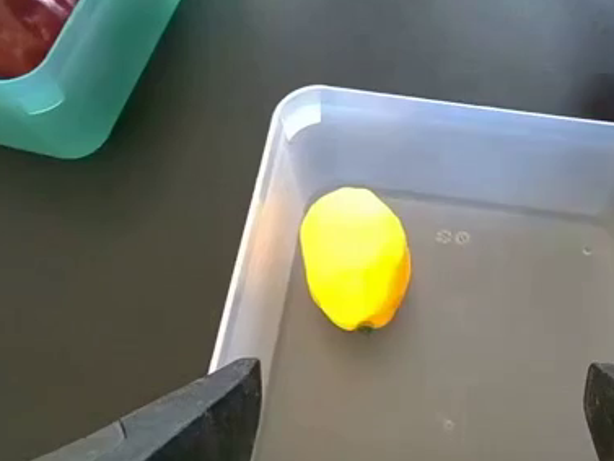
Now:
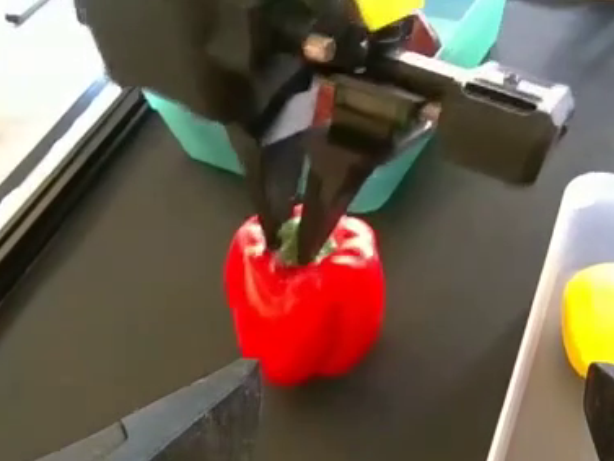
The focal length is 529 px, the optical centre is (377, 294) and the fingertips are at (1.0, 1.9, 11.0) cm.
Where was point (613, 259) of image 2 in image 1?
[346, 183]
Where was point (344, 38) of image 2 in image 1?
out of view
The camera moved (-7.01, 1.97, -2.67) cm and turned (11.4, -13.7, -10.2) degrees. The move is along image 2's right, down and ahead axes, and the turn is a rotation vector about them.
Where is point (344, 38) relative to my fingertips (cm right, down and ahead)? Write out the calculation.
Match in image 1: out of view, so can't triangulate
Estimated depth ~ 17.1 cm
Right of the camera = (x - centre x) * depth / focal length = (344 - 377) * 17.1 / 529 = -1.1 cm
Down from the camera = (y - centre y) * depth / focal length = (38 - 294) * 17.1 / 529 = -8.3 cm
Offset = (right, down, depth) - fingertips = (-1.1, -8.3, 17.1) - (1.0, 1.9, 11.0) = (-2.1, -10.2, 6.1) cm
Between the fingers? no
